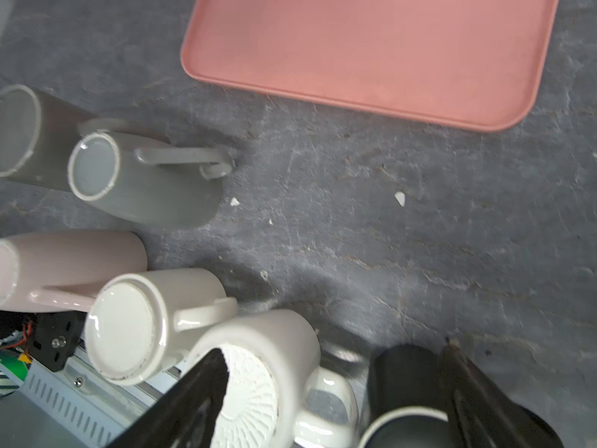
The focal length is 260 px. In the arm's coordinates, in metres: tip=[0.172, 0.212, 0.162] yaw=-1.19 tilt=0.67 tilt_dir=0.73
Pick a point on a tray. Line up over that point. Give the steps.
Tray: at (443, 62)
Spot straight below the gripper: (370, 300)
Error right in the picture ≈ 0.077 m
Error up in the picture ≈ 0.214 m
Picture right, in the arm's axes = (cos(yaw), sin(yaw)) = (cos(-1.19), sin(-1.19)) = (0.372, -0.928)
Picture up, in the arm's axes = (-sin(yaw), cos(yaw)) = (0.928, 0.372)
Move = error right × picture right + error up × picture up = 0.077 × (0.372, -0.928) + 0.214 × (0.928, 0.372) = (0.227, 0.008) m
Goal = tip + move = (0.172, 0.212) + (0.227, 0.008) = (0.399, 0.220) m
Length of the move = √(0.227² + 0.008²) = 0.227 m
Lined up before the move (within 0.02 m)? 0.227 ≥ 0.02, so no
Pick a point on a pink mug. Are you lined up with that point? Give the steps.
Pink mug: at (39, 272)
Spot straight below the gripper: (370, 300)
Error right in the picture ≈ -0.271 m
Error up in the picture ≈ 0.026 m
Picture right, in the arm's axes = (cos(yaw), sin(yaw)) = (cos(-1.19), sin(-1.19)) = (0.372, -0.928)
Picture up, in the arm's axes = (-sin(yaw), cos(yaw)) = (0.928, 0.372)
Move = error right × picture right + error up × picture up = -0.271 × (0.372, -0.928) + 0.026 × (0.928, 0.372) = (-0.077, 0.261) m
Goal = tip + move = (0.172, 0.212) + (-0.077, 0.261) = (0.095, 0.473) m
Length of the move = √((-0.077)² + 0.261²) = 0.272 m
Lined up (within 0.02 m)? 0.272 ≥ 0.02, so no
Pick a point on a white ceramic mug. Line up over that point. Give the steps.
White ceramic mug: at (152, 313)
Spot straight below the gripper: (370, 300)
Error right in the picture ≈ -0.161 m
Error up in the picture ≈ -0.003 m
Picture right, in the arm's axes = (cos(yaw), sin(yaw)) = (cos(-1.19), sin(-1.19)) = (0.372, -0.928)
Picture up, in the arm's axes = (-sin(yaw), cos(yaw)) = (0.928, 0.372)
Move = error right × picture right + error up × picture up = -0.161 × (0.372, -0.928) + (-0.003) × (0.928, 0.372) = (-0.063, 0.148) m
Goal = tip + move = (0.172, 0.212) + (-0.063, 0.148) = (0.109, 0.360) m
Length of the move = √((-0.063)² + 0.148²) = 0.161 m
Lined up before the move (within 0.02 m)? 0.161 ≥ 0.02, so no
